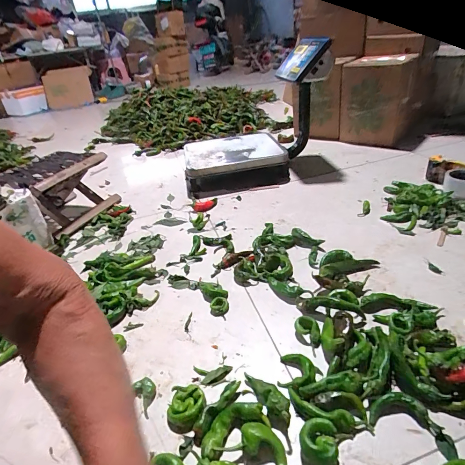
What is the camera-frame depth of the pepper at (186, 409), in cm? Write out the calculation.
Edge pixels: (186, 386), (186, 433)
Actual size across the view ≈ 6.7 cm
Size in the image = 433 - 386 = 47 px
Focal length ≈ 320 px
Distance from the camera = focal length * actual size / size in the image = 320 * 6.7 / 47 = 45.6 cm
